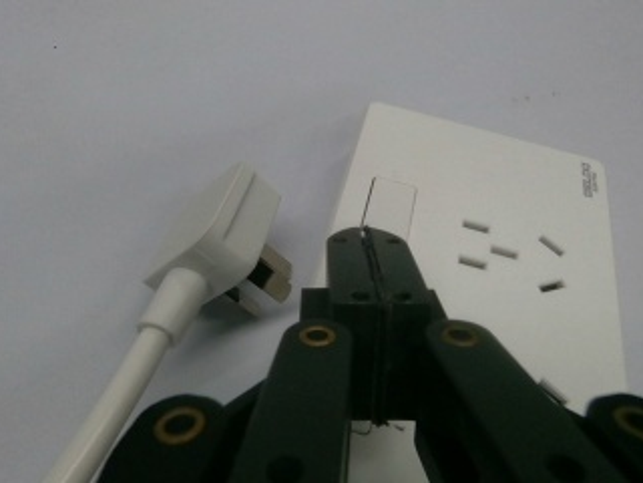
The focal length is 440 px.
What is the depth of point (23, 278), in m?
0.136
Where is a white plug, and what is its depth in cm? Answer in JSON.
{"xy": [216, 254], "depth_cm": 10.7}
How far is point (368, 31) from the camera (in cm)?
21.3
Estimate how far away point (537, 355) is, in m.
0.113
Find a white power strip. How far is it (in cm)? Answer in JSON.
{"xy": [493, 202], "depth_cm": 13.6}
